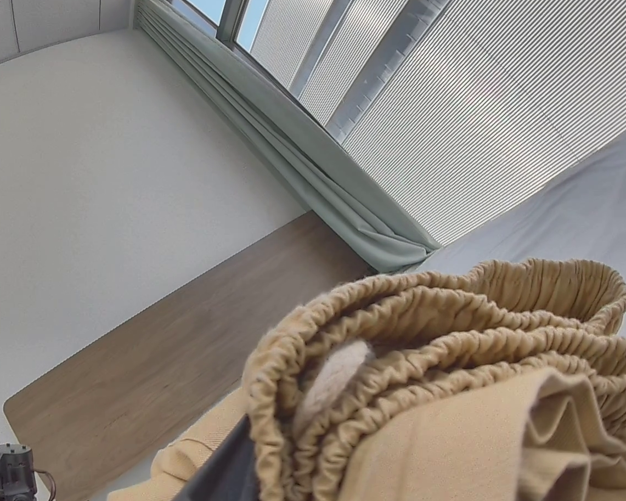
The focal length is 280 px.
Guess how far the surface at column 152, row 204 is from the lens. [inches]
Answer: 42.8 inches
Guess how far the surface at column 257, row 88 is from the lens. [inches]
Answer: 47.8 inches
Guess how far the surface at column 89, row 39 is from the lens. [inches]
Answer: 56.1 inches
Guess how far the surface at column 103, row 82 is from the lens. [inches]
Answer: 50.5 inches
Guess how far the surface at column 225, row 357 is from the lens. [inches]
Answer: 35.3 inches
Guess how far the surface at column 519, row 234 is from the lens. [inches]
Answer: 22.7 inches
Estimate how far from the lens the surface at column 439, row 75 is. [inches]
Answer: 33.0 inches
